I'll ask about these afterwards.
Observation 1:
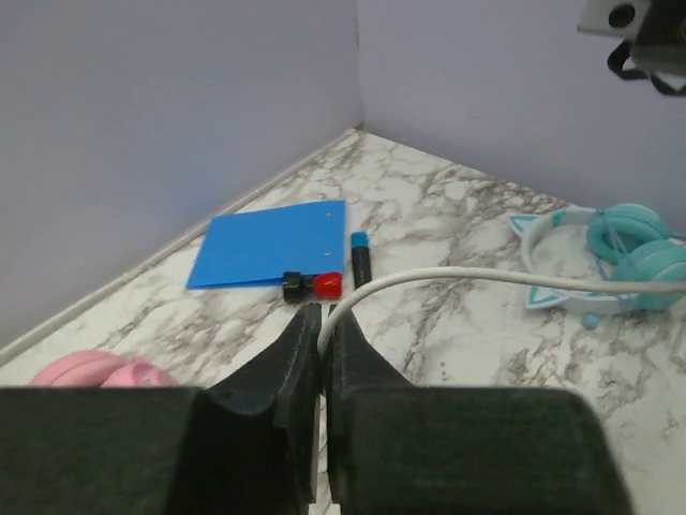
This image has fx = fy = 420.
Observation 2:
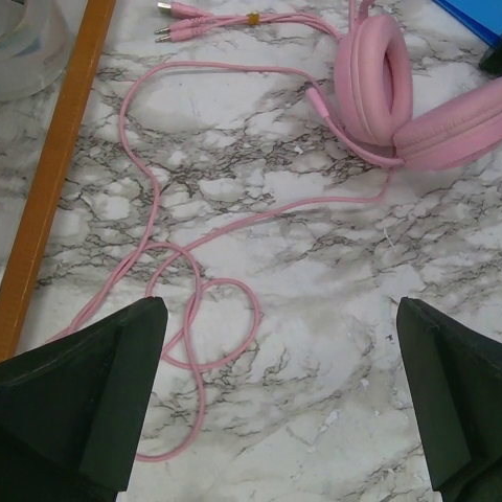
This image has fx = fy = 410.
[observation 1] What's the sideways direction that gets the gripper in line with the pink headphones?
left
